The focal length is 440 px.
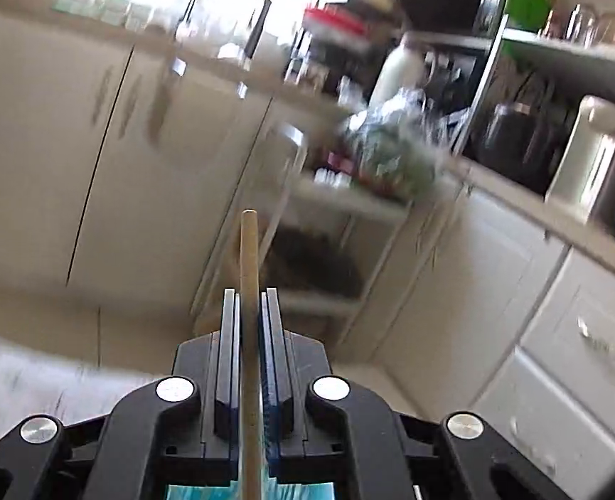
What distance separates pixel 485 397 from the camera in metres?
0.821

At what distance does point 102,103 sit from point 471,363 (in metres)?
1.017

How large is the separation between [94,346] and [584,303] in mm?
1134

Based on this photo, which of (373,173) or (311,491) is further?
(373,173)

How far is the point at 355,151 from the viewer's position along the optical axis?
1016mm

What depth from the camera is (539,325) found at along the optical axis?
75.3cm

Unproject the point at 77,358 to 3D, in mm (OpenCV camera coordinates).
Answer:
(-568, 293, 977)

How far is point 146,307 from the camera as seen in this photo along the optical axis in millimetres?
1222

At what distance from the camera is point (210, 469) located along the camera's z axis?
0.071m

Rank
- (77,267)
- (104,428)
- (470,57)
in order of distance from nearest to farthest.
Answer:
1. (104,428)
2. (77,267)
3. (470,57)

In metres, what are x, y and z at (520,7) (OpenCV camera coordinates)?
(0.718, -0.732, 1.127)

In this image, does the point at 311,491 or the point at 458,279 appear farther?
the point at 458,279

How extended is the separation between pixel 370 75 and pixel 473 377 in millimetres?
1050

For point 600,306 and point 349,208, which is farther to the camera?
point 349,208

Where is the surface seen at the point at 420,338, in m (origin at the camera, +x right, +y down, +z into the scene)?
(0.272, 0.215, 1.012)

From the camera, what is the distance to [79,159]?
3.089 ft

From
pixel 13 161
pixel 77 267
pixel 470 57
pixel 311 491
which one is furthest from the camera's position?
pixel 470 57

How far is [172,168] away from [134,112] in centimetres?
17.6

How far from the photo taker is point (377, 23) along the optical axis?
1.399m

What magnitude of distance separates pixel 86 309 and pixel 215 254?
416 millimetres

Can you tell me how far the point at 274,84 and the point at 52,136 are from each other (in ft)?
1.865

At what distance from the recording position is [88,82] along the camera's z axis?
0.864m

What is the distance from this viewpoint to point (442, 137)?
100.8 cm
